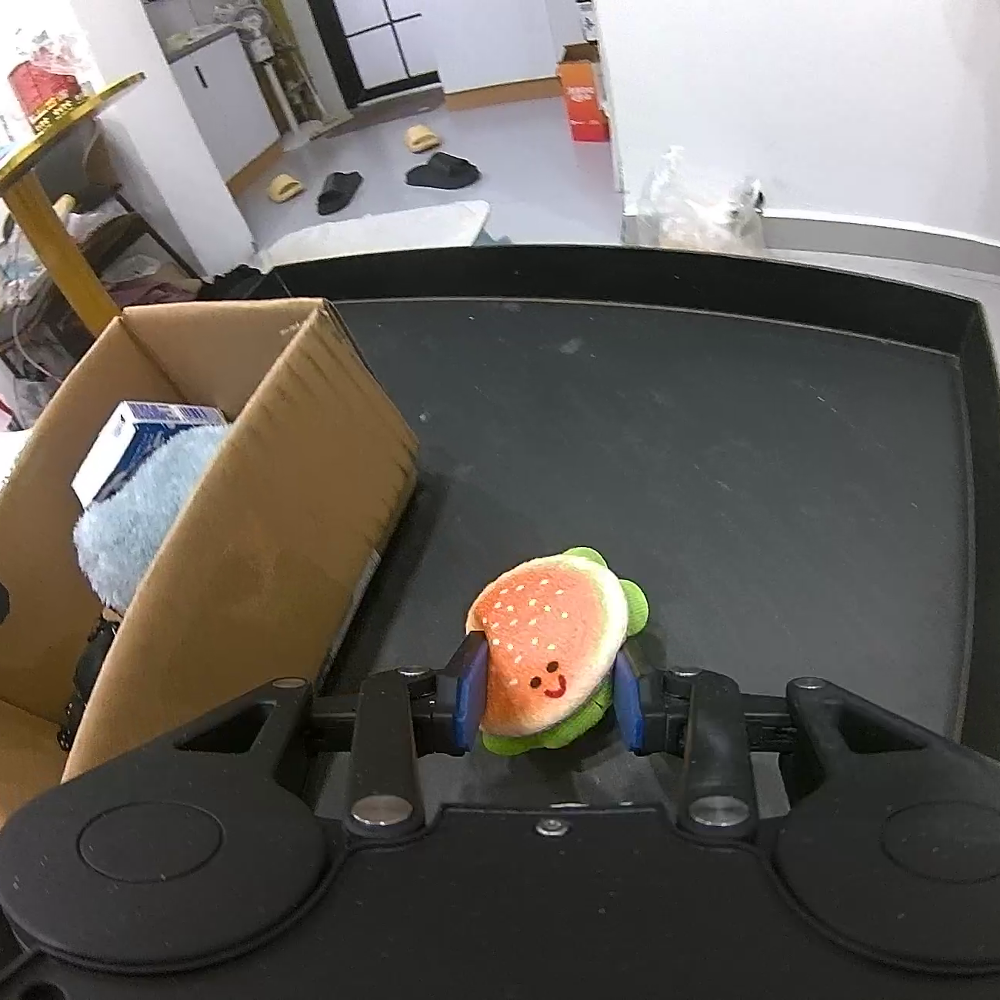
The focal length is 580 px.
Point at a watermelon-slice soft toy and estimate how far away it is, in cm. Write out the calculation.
Position in the image: (555, 619)
Edge pixels: (545, 556), (576, 738)
Span in pixels = sqrt((576 - 545)^2 + (738 - 556)^2) = 185 px
Real span: about 4.5 cm
Depth = focal length * real span / span in pixels = 580 * 4.5 / 185 = 14.1 cm
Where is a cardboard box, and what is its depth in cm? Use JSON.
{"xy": [581, 78], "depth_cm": 129.7}
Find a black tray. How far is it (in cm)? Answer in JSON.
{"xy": [777, 446], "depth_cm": 21.6}
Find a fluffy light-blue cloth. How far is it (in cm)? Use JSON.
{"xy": [119, 532], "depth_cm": 16.7}
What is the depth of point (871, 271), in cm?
97.4
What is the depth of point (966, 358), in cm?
20.4
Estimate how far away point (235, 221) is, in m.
1.349
